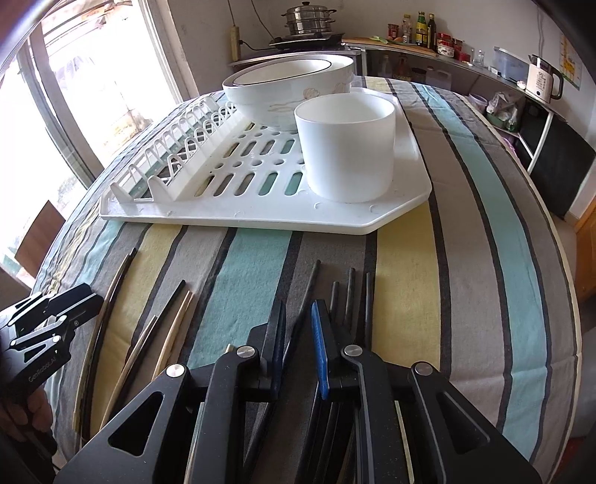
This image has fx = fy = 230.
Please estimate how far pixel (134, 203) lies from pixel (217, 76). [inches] about 46.4 inches
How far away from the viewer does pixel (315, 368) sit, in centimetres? about 11.1 centimetres
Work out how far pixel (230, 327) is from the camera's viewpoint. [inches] about 5.1 inches
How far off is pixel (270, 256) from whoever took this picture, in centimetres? about 15.4 centimetres
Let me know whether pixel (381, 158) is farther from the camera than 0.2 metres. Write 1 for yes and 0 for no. 0
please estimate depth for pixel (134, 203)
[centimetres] about 21.0 centimetres
